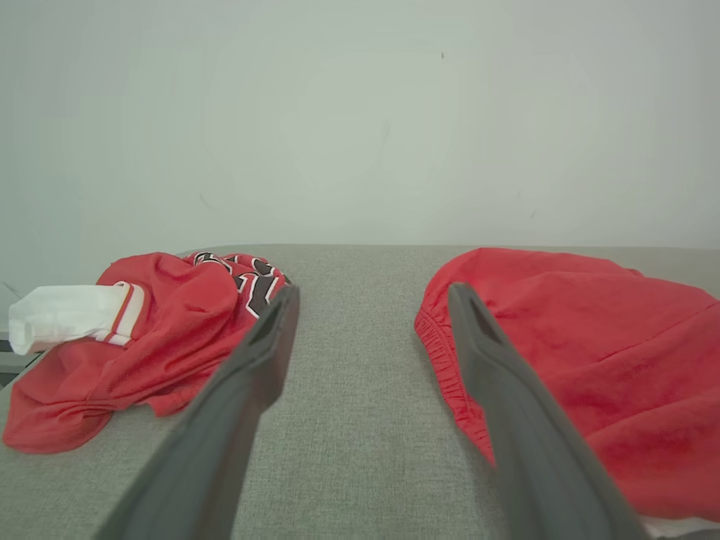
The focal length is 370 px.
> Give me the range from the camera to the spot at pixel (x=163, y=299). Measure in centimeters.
30.8 cm.
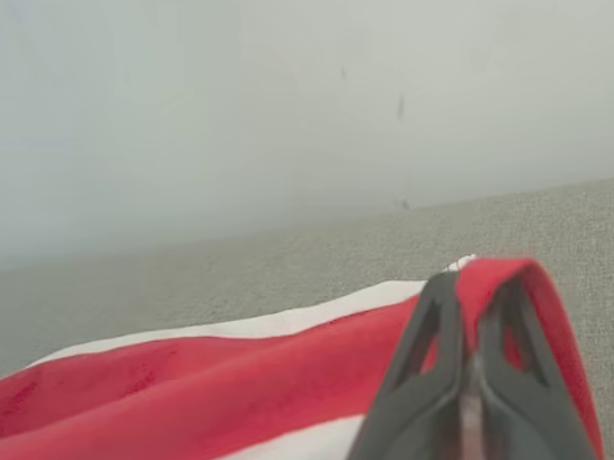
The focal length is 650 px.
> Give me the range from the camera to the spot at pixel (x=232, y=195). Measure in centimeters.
59.4 cm.
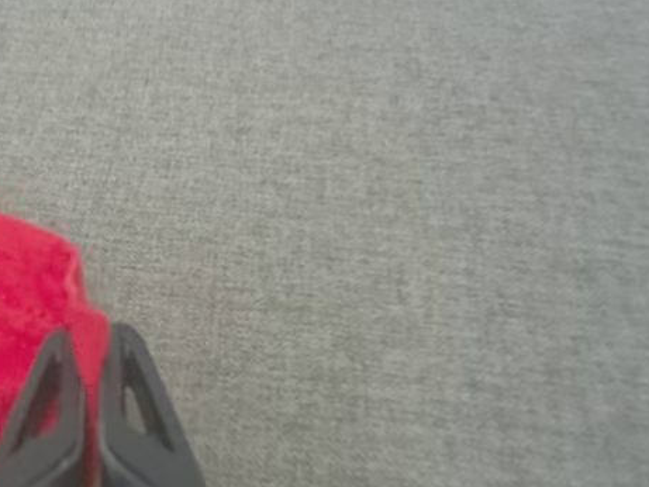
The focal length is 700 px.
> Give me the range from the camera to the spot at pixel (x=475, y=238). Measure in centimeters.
14.3 cm.
